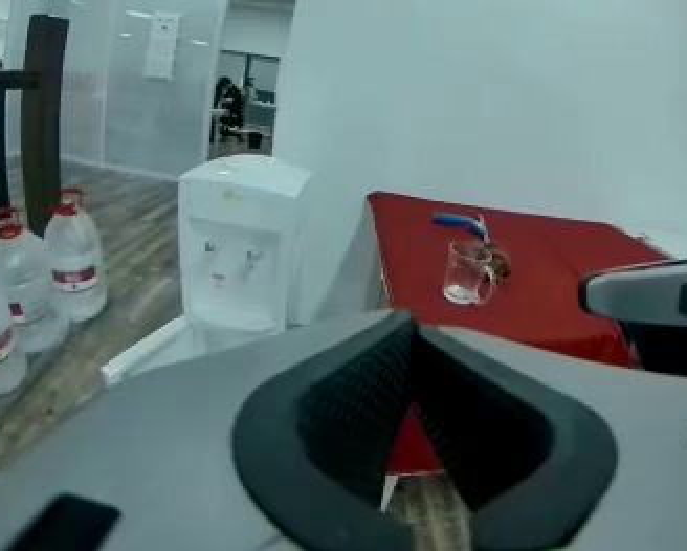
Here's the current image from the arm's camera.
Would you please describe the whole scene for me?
This is an indoor space with a wood-look floor, pale walls and glass-like partitions, with part of a gripper filling the foreground. A white water dispenser stands near a table covered in red cloth, which holds a clear glass mug and an item with a blue part. Large clear bottles with red tops stand on the left, and an office chair is visible through an opening in the background.

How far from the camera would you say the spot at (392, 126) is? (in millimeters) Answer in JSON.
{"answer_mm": 1049}

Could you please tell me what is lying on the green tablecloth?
The tablecloth is actually red, and a clear glass mug and an item with a blue part are on it.

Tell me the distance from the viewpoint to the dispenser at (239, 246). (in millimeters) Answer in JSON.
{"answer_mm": 829}

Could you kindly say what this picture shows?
It shows a gripper's view of a room with a white water dispenser, large clear bottles and a red-covered table with a glass mug on it.

